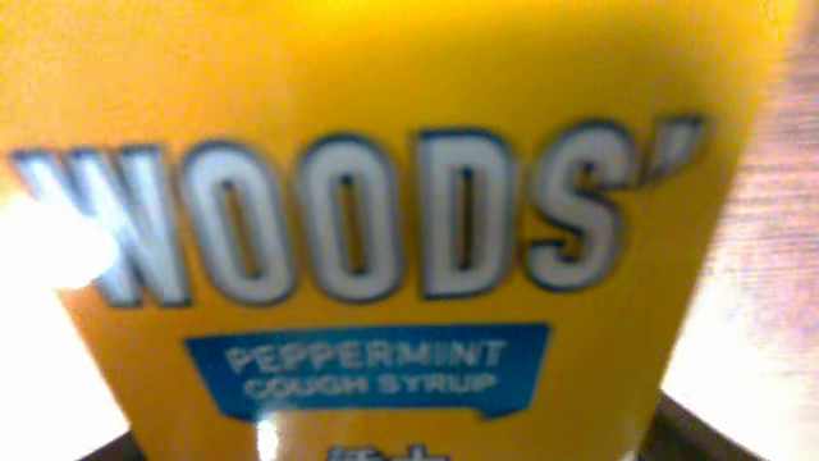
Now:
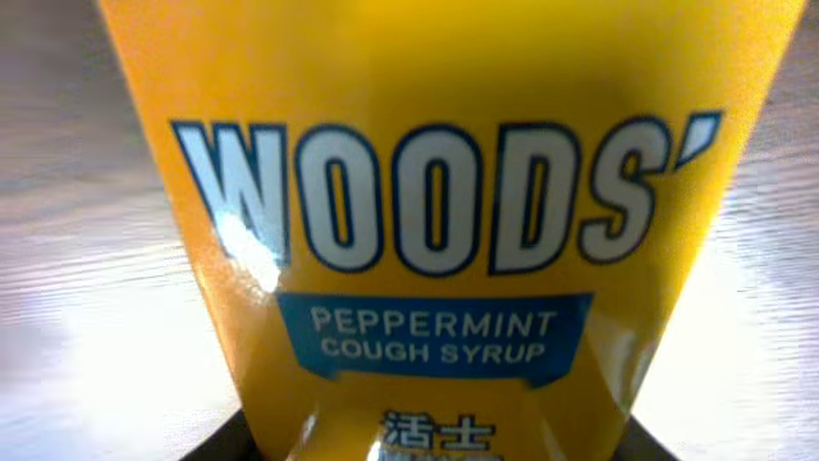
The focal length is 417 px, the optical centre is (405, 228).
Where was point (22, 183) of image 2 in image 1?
out of view
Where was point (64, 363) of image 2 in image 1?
out of view
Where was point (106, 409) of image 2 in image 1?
out of view
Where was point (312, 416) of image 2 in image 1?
moved
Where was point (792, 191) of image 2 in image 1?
out of view
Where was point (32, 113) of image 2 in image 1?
out of view
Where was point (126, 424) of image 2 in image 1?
out of view
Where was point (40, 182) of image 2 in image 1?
out of view
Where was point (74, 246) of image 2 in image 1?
out of view
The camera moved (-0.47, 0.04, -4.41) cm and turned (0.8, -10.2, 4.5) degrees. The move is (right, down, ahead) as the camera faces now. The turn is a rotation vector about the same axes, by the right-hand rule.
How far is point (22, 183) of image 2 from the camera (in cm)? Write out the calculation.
Match in image 1: out of view, so can't triangulate
Estimated depth ~ 13.7 cm
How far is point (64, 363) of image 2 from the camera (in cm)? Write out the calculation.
Match in image 1: out of view, so can't triangulate
Estimated depth ~ 18.0 cm
